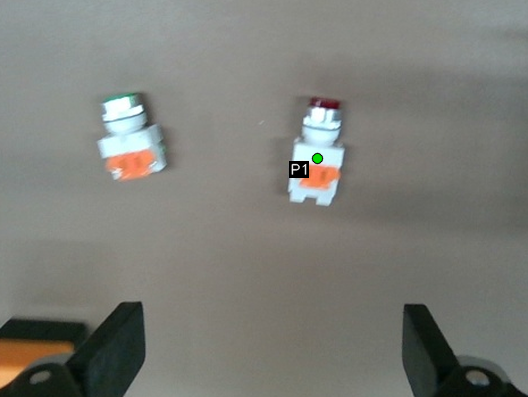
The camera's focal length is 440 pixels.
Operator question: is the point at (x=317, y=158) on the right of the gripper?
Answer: Yes
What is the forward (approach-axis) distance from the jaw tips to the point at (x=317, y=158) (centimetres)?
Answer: 17.7 centimetres
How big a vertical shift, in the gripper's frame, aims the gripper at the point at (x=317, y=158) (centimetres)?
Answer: Up by 4.9 centimetres
